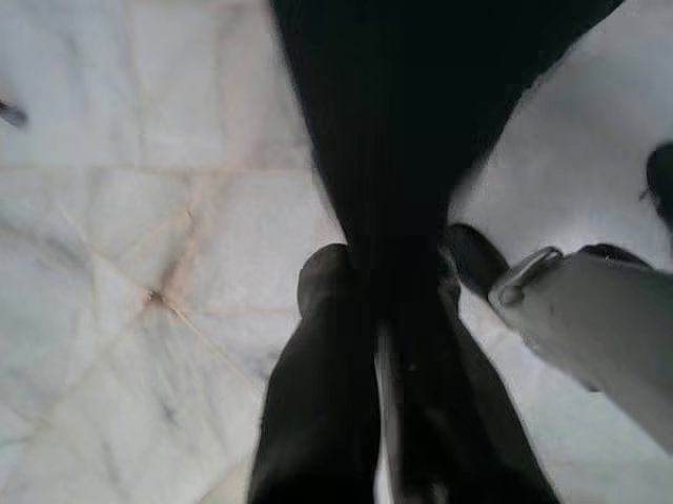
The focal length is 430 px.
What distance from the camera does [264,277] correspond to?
71.5 cm

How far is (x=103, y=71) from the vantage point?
28.42 inches

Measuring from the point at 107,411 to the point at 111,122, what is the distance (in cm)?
53.3

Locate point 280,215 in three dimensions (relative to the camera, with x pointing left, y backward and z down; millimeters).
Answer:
(97, -697, -56)

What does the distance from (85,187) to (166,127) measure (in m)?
0.189

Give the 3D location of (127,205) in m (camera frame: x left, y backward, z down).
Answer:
(0.367, -0.737, -0.077)

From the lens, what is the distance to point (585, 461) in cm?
65.4

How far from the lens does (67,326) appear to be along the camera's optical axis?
0.793 metres

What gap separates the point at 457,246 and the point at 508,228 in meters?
0.082

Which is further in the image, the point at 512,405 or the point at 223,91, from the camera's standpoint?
the point at 223,91

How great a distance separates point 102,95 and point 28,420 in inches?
25.76

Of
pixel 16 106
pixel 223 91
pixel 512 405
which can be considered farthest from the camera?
pixel 16 106

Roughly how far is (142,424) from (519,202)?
765mm

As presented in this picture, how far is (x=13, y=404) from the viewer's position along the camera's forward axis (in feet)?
2.788

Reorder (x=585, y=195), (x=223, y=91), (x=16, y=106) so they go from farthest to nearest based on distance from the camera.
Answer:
(x=16, y=106), (x=223, y=91), (x=585, y=195)

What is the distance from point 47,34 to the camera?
743 mm

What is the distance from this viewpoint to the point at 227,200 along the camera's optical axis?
0.708 m

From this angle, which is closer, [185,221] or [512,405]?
[512,405]

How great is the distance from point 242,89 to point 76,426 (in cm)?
71.6

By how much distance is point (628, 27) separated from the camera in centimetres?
58.3

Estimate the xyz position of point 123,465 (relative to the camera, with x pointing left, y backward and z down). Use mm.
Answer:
(418, -821, 417)

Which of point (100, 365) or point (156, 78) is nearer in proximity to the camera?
point (156, 78)

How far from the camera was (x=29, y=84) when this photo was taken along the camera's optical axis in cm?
76.0
